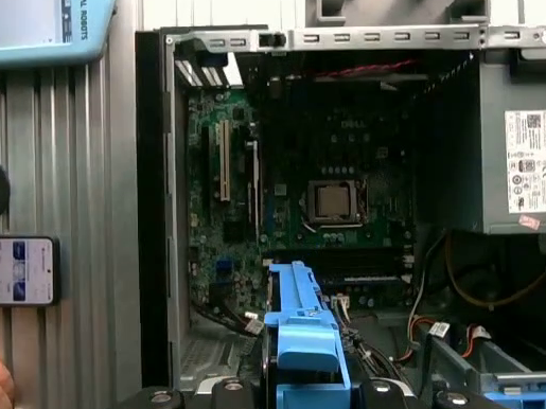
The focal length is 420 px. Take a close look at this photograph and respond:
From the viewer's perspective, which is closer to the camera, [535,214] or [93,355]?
[535,214]

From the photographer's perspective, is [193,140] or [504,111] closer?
[504,111]

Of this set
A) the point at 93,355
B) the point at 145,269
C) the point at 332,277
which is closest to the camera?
the point at 145,269

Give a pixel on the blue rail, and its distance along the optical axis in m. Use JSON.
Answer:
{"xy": [305, 340], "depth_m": 0.121}

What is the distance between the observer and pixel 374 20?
0.462 meters

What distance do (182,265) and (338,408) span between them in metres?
0.314

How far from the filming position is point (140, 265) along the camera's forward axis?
0.988 ft

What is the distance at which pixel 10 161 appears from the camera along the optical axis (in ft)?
1.557

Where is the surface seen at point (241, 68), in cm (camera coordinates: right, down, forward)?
(-2.8, -12.0, 36.4)

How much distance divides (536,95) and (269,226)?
0.893 feet

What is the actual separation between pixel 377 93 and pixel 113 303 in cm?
37.7

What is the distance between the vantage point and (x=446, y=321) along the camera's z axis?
17.75 inches

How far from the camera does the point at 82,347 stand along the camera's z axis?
478 mm

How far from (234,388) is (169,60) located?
0.260 metres

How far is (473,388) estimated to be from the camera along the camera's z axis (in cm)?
32.7

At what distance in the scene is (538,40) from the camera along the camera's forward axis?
30.0 cm

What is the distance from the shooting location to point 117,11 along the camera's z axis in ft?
1.543

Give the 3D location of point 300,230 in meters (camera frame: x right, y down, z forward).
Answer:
(0.030, 0.028, 0.458)
